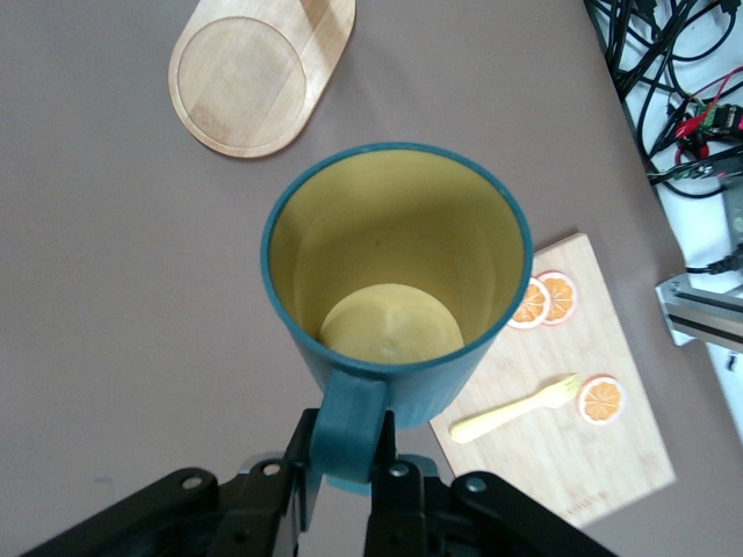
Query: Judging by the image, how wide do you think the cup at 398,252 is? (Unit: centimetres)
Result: Roughly 7.5 centimetres.
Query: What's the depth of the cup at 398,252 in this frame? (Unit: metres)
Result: Roughly 0.207 metres.
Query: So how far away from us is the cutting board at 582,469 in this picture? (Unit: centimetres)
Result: Roughly 53.1 centimetres.
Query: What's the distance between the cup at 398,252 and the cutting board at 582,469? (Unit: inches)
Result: Roughly 18.3 inches.
